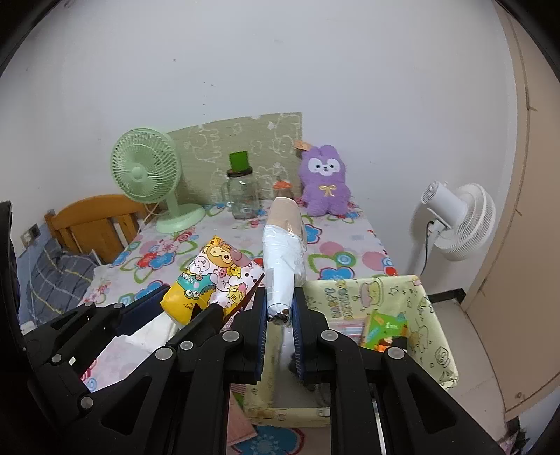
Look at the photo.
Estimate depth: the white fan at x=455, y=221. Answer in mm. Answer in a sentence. The white fan at x=455, y=221 is at a depth of 524 mm.
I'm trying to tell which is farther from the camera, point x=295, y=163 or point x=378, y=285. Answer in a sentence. From the camera's viewpoint, the farther of point x=295, y=163 and point x=378, y=285 is point x=295, y=163.
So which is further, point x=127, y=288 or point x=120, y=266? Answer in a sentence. When point x=127, y=288 and point x=120, y=266 are compared by camera distance, the farther is point x=120, y=266.
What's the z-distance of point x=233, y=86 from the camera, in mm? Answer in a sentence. The camera is separated from point x=233, y=86 by 525 mm.
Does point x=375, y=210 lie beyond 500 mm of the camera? Yes
